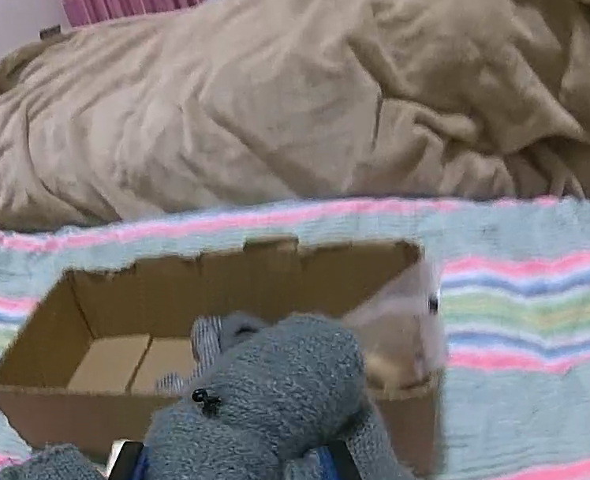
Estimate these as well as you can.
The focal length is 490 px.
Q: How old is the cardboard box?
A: I can't tell the box's age from a photo.
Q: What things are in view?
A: Cardboard box, fuzzy grey item, clear plastic, striped cloth, beige fabric
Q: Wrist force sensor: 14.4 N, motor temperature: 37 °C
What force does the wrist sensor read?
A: The wrist force sensor reads 14.4 N.
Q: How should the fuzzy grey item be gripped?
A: Gently, around its thickest part
Q: Tell which is farther away: the spot at pixel column 85, row 11 or the spot at pixel column 275, row 261.
A: Looks like the spot at pixel column 85, row 11.
Q: Give me the range from the camera to the cardboard box at column 52, row 353.
A: It's 30.4 centimeters away.
